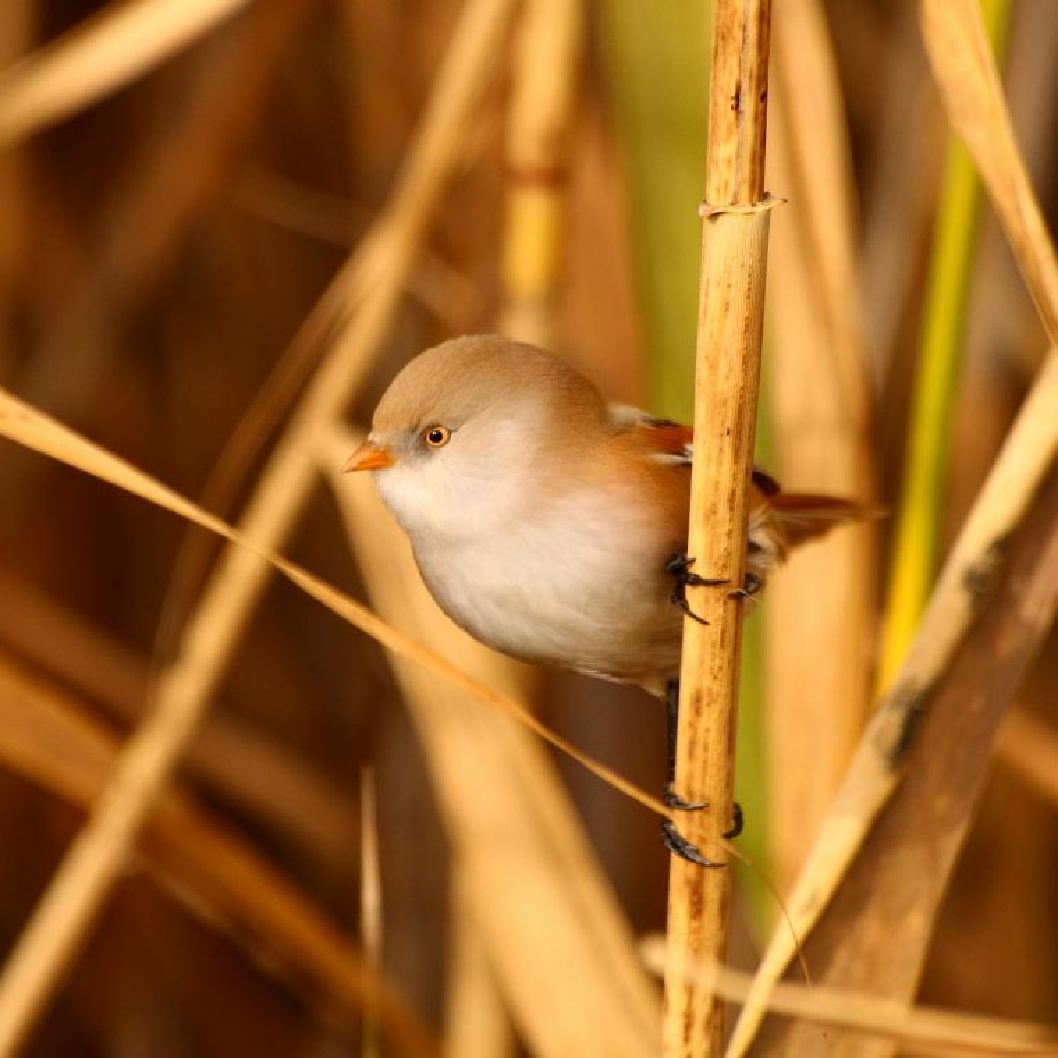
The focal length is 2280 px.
line length the small bird near 561,515 to point 783,778 (cm): 7.8
line length point 209,862 to point 794,20 (cm): 18.1
the small bird near 561,515 z-depth (cm): 31.4
point 322,447 depth (from camera) (cm): 39.4
point 783,778 camera range (cm): 36.8
